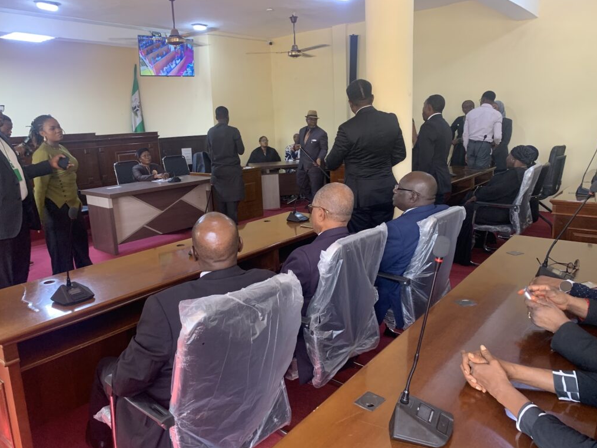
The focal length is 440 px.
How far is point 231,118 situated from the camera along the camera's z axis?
331 inches

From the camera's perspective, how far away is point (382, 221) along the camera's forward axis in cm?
325

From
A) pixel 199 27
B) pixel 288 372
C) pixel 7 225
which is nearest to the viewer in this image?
pixel 288 372

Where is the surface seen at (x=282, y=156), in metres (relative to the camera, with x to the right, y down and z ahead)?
(-0.34, -1.49, 9.63)

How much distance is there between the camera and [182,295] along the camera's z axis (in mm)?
1321

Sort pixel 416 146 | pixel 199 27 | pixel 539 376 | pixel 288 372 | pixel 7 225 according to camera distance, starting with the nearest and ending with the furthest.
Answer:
1. pixel 539 376
2. pixel 288 372
3. pixel 7 225
4. pixel 416 146
5. pixel 199 27

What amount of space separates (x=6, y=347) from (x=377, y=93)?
115 inches

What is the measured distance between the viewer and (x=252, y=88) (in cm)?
875

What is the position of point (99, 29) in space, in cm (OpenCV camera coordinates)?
(-327, -320, 719)

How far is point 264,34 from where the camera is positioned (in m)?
8.41

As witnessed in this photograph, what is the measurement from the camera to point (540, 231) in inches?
210

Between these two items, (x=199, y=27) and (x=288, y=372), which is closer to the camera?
(x=288, y=372)

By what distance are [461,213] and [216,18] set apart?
19.9ft

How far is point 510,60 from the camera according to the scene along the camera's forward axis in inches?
250

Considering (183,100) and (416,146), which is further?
(183,100)

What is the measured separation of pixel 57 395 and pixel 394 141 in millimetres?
2499

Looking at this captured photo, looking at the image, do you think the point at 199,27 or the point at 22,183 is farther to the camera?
the point at 199,27

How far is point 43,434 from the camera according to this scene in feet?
6.51

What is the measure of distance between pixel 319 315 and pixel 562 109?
599cm

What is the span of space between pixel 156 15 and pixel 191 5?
86cm

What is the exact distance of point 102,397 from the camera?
1.65 meters

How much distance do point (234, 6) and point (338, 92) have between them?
2.64m

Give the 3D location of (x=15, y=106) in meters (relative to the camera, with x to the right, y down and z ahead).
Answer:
(-4.70, -1.94, 7.25)
